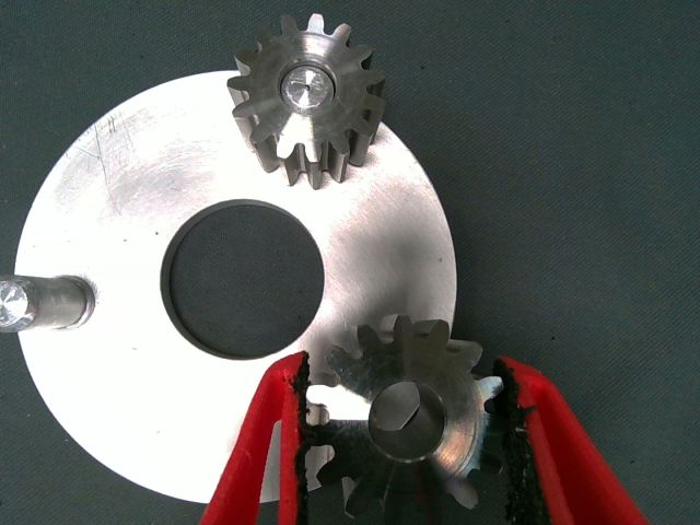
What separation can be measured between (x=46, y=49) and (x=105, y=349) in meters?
0.100

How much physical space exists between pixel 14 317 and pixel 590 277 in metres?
0.166

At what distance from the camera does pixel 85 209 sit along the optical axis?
12.8 cm

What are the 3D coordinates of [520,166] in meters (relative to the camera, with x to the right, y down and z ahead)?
(0.056, -0.034, 0.145)

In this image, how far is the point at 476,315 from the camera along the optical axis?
140mm

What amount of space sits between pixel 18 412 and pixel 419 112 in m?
0.159

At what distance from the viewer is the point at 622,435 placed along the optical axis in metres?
0.139

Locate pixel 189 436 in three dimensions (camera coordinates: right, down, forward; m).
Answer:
(-0.050, 0.051, 0.125)

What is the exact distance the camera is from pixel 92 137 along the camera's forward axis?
0.427 ft

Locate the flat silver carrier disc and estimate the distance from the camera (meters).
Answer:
[120,198], 0.130 meters

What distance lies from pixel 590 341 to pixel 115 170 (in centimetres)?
16.2

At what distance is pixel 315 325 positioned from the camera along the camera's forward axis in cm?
13.2

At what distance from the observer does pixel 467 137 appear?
146 millimetres

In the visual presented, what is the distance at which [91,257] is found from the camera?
0.127m

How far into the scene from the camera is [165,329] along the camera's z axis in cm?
12.7

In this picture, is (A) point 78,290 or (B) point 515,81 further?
(B) point 515,81
